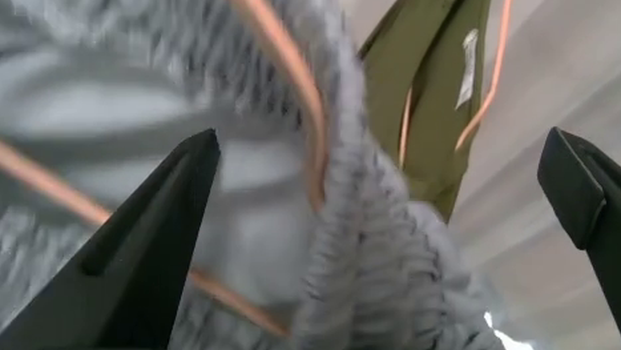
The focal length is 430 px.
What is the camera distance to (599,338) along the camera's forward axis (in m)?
1.10

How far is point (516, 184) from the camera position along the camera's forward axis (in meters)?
1.05

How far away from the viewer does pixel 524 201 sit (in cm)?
105.7

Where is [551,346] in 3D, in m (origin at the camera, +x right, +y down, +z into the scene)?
(0.712, 0.509, 1.235)

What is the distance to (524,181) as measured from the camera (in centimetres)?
102.9

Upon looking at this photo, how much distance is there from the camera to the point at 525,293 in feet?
3.95

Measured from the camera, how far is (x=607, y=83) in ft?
2.64

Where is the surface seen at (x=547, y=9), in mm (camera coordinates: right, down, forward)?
(479, -334, 814)

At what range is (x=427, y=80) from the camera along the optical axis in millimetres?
362

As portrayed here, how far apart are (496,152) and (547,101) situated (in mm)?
184

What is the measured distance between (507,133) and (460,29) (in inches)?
29.71

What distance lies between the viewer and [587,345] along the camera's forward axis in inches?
44.91

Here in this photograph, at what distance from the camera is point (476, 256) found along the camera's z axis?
1.24m

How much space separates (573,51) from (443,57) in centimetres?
65.4

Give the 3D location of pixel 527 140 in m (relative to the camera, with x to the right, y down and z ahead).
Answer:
(0.512, -0.081, 0.972)
